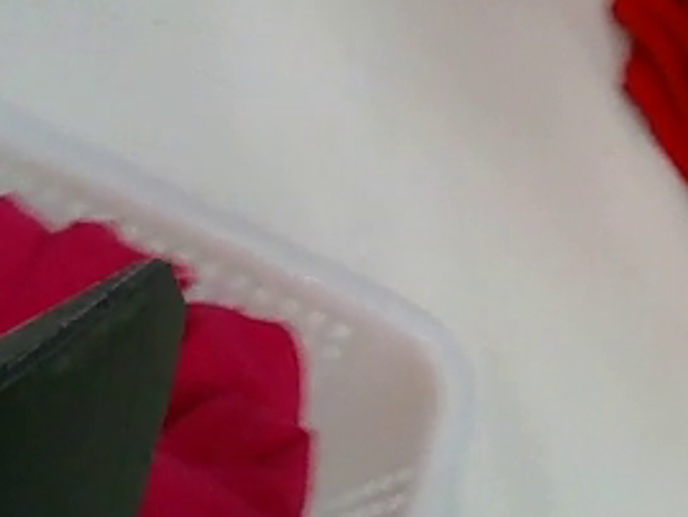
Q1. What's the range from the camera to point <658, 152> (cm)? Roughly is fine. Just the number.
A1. 56

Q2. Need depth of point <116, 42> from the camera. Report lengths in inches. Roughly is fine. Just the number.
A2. 20

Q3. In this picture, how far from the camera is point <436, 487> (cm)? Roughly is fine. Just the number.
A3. 34

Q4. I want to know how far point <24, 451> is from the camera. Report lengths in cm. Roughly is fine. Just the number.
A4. 11

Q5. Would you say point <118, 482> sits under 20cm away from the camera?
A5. yes

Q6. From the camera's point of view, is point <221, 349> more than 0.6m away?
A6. no

